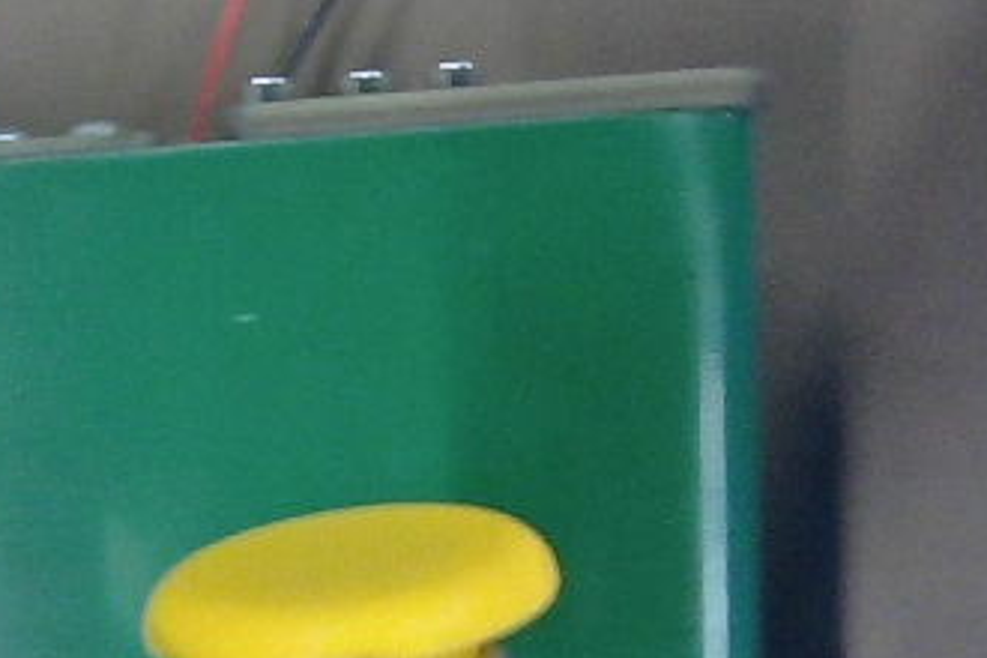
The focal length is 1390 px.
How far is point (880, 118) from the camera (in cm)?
27.4
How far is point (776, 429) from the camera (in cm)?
28.3
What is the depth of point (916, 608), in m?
0.289
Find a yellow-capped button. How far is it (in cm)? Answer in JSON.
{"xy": [372, 602], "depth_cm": 12.9}
